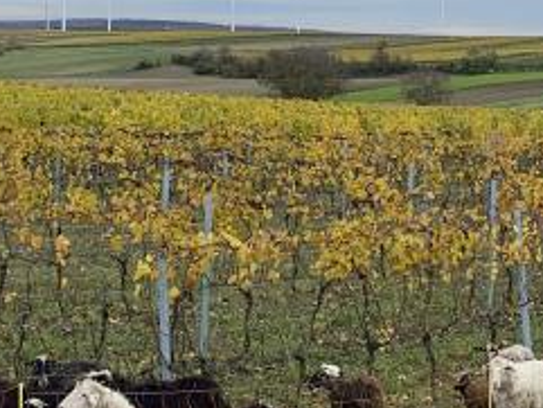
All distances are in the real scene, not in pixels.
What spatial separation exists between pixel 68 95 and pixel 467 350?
31.3 meters

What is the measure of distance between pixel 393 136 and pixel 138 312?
679 inches

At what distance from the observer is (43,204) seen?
74.2ft

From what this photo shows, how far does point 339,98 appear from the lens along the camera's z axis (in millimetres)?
73268

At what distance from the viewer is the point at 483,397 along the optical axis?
15072mm

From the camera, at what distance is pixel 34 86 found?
195 feet

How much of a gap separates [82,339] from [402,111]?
38.4m

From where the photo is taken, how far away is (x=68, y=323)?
1838cm

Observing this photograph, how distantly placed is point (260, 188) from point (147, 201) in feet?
33.5

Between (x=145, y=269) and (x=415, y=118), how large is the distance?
36853 mm

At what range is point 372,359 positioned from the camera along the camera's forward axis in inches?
674

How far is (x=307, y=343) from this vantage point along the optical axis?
1823 centimetres

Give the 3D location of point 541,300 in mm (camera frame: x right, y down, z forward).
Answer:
(3524, 1349, 23627)

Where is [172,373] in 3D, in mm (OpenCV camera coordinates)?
(-909, 1558, 15202)

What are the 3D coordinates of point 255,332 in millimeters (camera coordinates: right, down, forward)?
(-204, 1480, 19192)

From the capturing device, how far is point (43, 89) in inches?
2236

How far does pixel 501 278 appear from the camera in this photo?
24.7 meters
